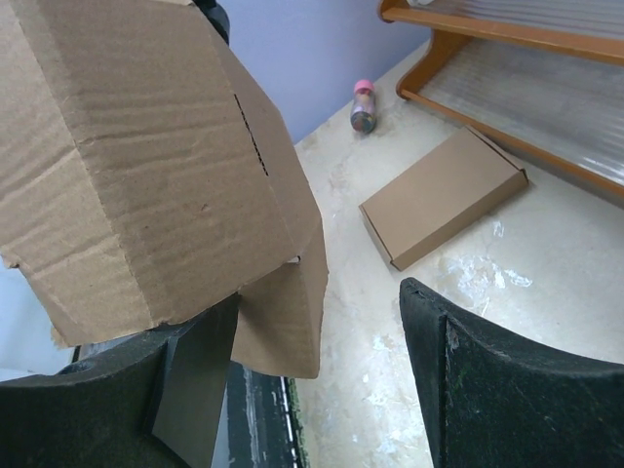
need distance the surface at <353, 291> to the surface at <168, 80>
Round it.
approximately 49 centimetres
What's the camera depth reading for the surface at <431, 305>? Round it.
approximately 10 centimetres
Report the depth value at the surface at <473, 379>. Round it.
approximately 8 centimetres
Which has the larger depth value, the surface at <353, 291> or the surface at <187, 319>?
the surface at <353, 291>
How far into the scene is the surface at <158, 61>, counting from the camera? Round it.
approximately 11 centimetres
